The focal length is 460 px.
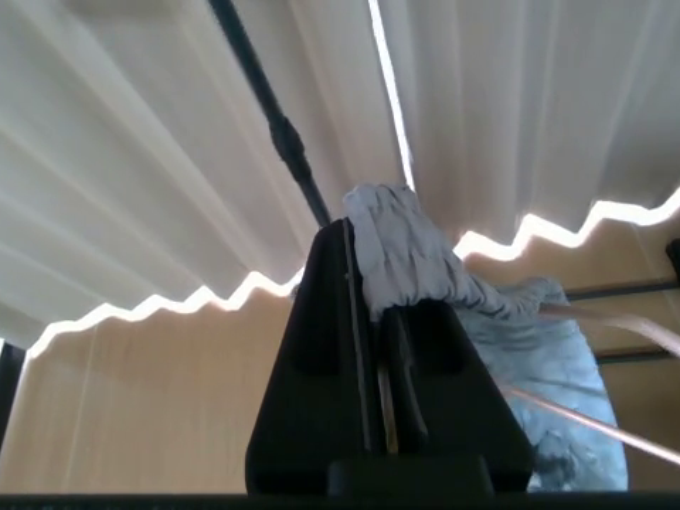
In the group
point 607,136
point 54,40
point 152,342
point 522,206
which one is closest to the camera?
point 54,40

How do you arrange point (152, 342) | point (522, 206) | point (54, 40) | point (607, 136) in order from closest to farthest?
point (54, 40), point (607, 136), point (522, 206), point (152, 342)

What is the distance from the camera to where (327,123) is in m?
0.873

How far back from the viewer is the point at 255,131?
84.2 cm

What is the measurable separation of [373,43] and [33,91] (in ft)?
1.819

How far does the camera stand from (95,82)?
728 millimetres

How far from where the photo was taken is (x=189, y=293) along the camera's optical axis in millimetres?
1429

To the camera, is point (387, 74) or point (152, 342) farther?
point (152, 342)

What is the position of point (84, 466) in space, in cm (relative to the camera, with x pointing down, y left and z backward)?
(61.9, 74.8, -131.2)

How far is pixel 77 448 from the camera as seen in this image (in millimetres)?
1341

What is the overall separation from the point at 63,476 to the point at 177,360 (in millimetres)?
468

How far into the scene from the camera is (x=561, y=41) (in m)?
0.737

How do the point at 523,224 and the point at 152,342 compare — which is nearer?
the point at 523,224

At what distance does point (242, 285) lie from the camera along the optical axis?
55.70 inches

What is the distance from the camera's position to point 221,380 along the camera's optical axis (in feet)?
4.311

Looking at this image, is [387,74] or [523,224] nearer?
[387,74]

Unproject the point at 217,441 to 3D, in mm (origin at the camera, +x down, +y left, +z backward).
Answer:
(505, 336, -1239)

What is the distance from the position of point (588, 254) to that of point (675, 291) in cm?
19.7

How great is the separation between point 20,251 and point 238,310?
586 mm

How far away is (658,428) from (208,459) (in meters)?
1.063

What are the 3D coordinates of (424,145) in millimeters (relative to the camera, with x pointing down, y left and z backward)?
(-207, -155, -873)

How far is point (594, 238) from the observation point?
3.919ft

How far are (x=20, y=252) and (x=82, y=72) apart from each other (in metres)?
0.608
